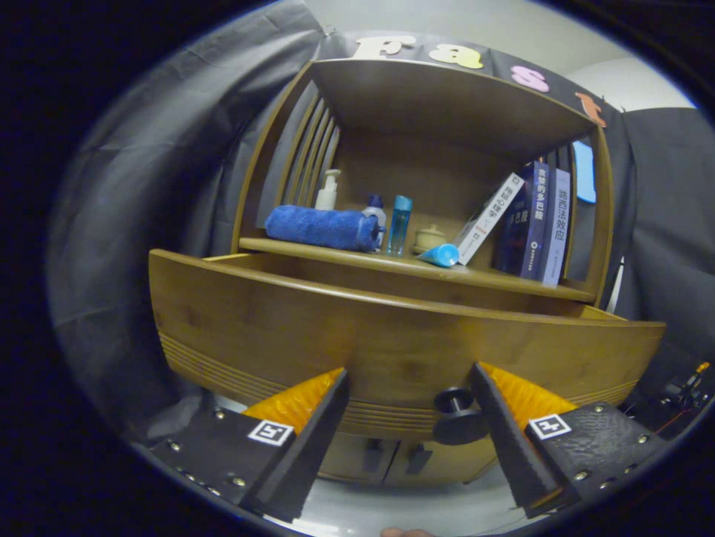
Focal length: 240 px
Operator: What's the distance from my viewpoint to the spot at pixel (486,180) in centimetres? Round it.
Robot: 56 cm.
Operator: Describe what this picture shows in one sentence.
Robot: A two-fingered gripper is in front of a wooden cabinet with a pulled-out drawer, and above it is a shelf holding books, bottles and a rolled towel.
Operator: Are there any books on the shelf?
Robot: Yes, there are.
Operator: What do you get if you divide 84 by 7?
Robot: Dividing 84 by 7 gives 12.
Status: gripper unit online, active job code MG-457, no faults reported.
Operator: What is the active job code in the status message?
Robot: The active job code is MG-457.
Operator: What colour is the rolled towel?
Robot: Blue.
